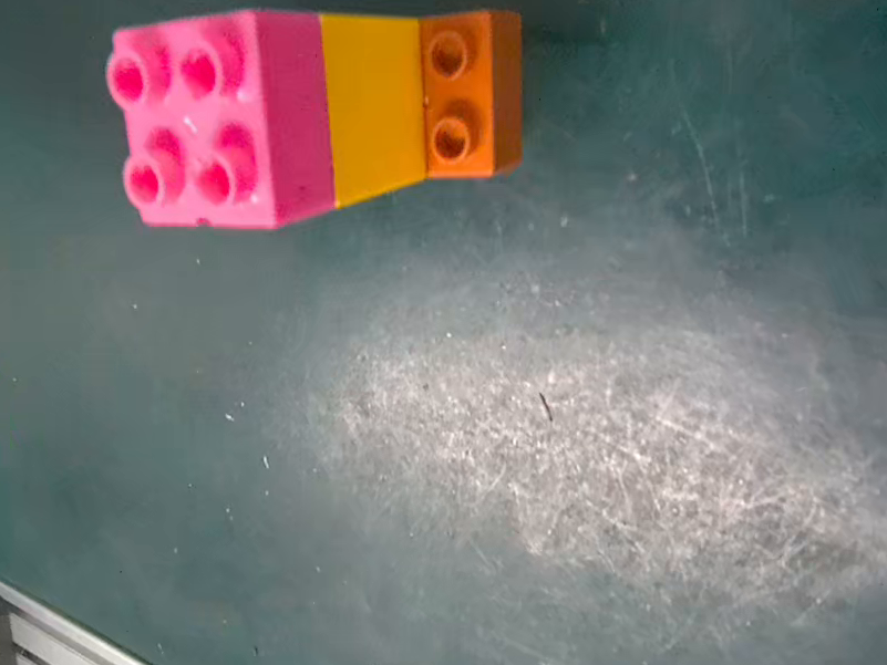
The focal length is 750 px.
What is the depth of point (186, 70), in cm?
12.2
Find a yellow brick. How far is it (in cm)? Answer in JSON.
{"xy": [369, 48], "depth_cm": 14.7}
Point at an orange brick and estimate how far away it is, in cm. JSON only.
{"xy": [465, 43], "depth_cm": 15.5}
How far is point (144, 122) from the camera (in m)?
0.132
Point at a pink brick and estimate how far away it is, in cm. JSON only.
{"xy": [214, 84], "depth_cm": 12.5}
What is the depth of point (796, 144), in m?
0.181
